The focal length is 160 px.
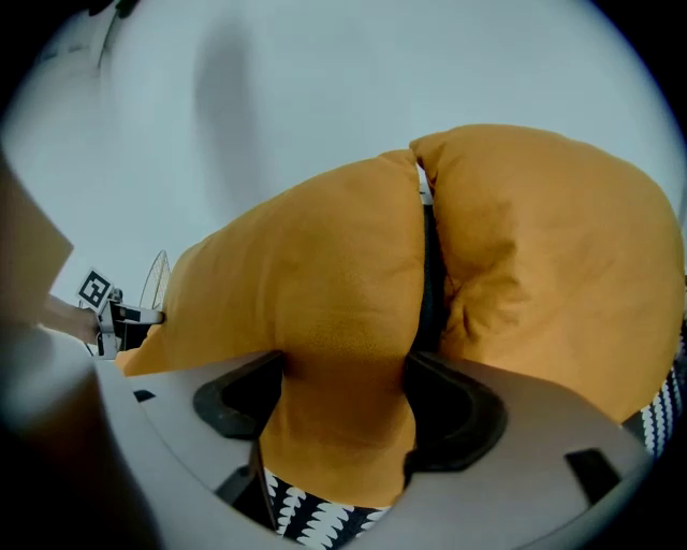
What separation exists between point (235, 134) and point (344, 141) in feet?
0.820

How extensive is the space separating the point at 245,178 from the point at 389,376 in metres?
0.432

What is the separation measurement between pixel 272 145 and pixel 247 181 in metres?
0.106

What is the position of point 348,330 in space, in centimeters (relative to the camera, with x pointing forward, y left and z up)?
(7.8, -0.3, -3.0)

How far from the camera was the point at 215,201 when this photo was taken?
1.225 ft

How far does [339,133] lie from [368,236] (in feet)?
0.808

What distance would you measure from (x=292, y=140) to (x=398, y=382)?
362mm

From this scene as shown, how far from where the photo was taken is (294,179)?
11.38 inches

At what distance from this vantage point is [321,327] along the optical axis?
8.4 centimetres

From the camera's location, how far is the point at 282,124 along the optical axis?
0.749 feet

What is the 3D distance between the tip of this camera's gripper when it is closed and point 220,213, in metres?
0.494

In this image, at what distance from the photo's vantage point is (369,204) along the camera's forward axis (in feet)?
0.292

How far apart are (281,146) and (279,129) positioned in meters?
0.033

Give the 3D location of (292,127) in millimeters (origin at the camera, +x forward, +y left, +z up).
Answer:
(229, 88, 254)

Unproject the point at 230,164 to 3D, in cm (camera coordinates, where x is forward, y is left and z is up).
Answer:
(30.0, 26.3, 24.7)

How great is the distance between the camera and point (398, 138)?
20.1cm

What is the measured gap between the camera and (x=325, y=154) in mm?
247

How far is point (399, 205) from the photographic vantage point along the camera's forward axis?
0.291 ft

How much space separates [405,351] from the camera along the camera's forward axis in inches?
2.89
